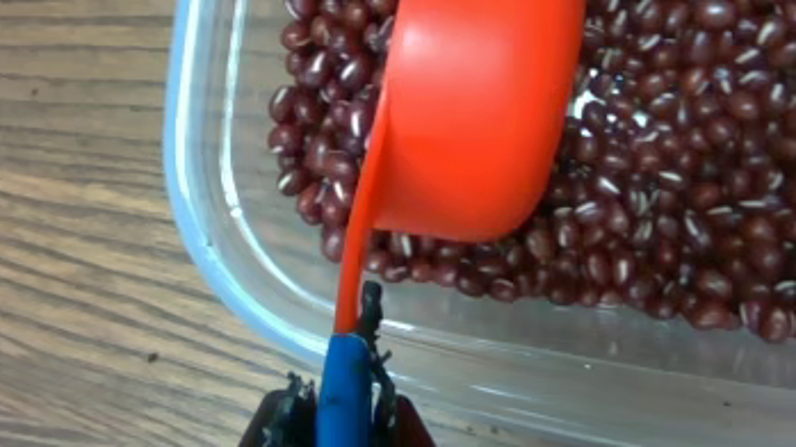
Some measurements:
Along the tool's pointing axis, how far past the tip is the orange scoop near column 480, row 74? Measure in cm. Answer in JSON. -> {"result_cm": 3.9}
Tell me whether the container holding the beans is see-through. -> Yes, it's see-through.
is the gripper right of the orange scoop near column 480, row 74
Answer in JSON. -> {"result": false}
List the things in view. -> In view are an orange-red scoop with a blue section on its handle, a clear container of dark red beans, a wood-grain surface and part of a dark gripper.
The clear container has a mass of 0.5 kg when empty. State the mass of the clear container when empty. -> 0.5 kg
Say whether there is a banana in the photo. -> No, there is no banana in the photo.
